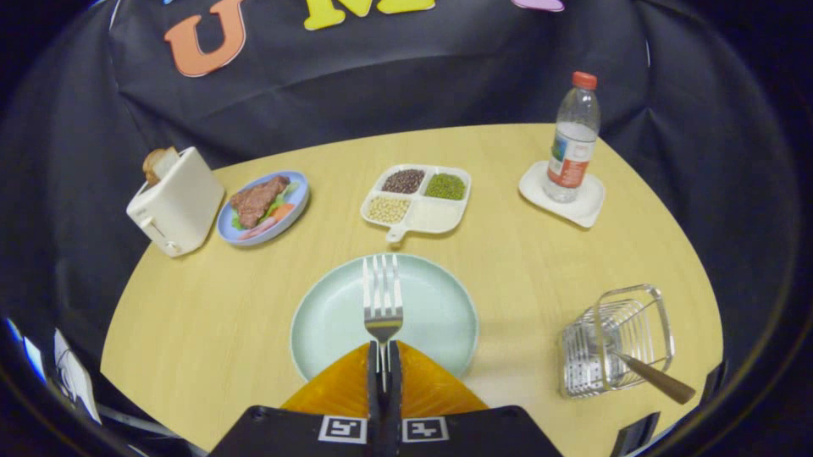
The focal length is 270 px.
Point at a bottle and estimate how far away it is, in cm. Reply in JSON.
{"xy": [579, 112], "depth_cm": 25.6}
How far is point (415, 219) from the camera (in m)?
0.40
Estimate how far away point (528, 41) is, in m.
0.52
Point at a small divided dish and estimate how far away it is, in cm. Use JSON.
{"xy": [429, 215], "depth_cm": 39.6}
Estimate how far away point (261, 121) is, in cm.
72.3
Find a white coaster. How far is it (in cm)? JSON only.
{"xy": [579, 211], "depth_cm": 34.7}
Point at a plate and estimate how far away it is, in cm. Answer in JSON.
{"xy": [440, 327], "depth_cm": 26.5}
